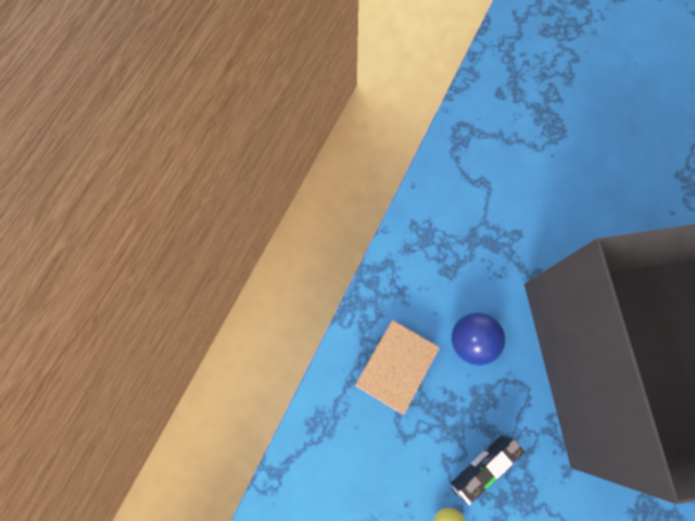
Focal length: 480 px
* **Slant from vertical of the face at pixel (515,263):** 90 degrees
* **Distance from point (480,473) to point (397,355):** 162 mm
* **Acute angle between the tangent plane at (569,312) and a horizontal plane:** 90 degrees
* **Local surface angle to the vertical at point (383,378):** 90 degrees
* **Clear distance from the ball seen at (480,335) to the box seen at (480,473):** 88 mm
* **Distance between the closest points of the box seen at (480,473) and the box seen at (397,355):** 100 mm
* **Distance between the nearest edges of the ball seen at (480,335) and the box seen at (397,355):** 17 mm
